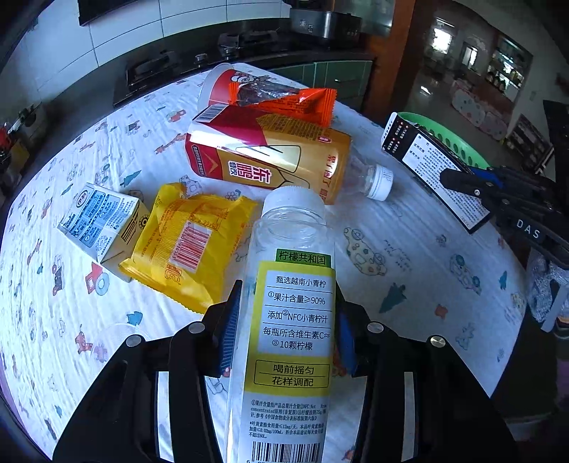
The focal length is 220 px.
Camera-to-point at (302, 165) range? 158 millimeters
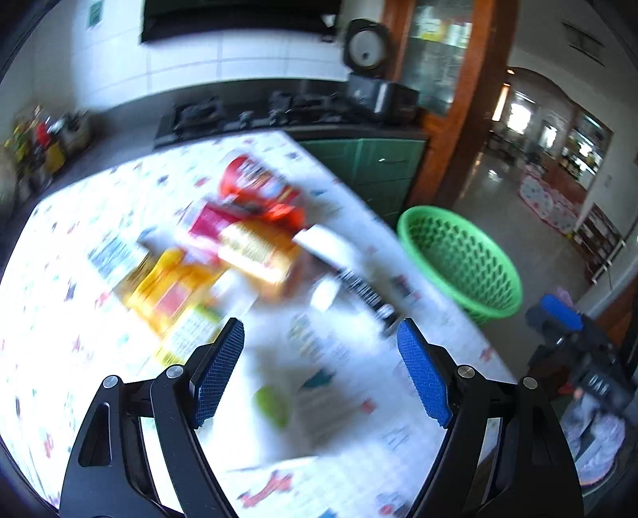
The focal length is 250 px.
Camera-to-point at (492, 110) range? 851 millimeters
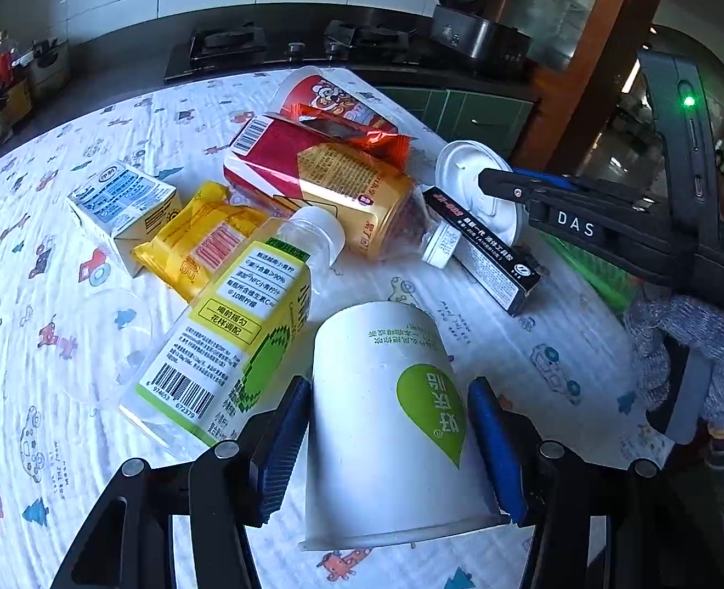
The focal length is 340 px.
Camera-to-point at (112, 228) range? 188 millimeters
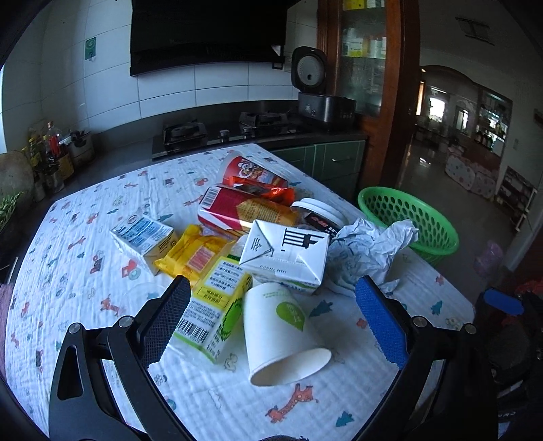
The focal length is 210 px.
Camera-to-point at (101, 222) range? 341 millimeters
